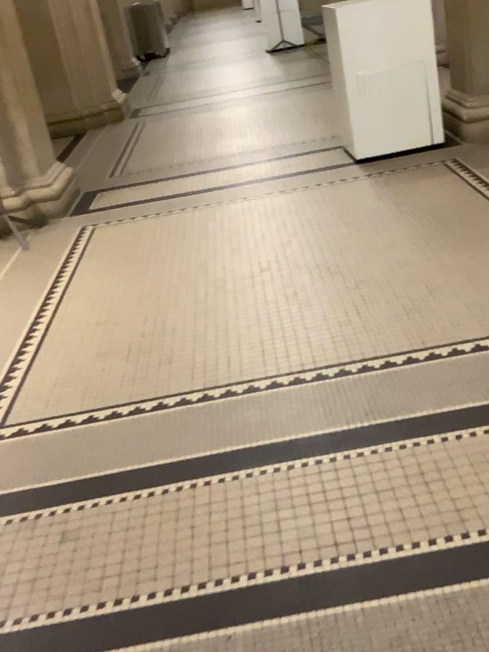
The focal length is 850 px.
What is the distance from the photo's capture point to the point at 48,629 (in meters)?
2.01

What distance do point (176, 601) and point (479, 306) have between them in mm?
1750

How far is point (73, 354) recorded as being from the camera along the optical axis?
3496mm

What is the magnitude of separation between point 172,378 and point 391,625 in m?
1.49

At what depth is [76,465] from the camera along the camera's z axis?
2.67m

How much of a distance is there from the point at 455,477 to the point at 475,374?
0.58 meters

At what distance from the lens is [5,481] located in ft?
8.72

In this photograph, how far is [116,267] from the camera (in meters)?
4.45

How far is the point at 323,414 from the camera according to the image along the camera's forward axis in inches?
105

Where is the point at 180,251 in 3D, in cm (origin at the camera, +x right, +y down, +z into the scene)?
(-34, -40, 451)

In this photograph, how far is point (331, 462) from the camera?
7.97 feet

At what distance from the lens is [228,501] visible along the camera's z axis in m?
2.35

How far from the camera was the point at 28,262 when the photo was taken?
4.85m

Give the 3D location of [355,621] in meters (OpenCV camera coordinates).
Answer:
(0.24, 0.63, 1.85)

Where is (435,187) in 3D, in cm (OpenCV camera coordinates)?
(109, -79, 478)
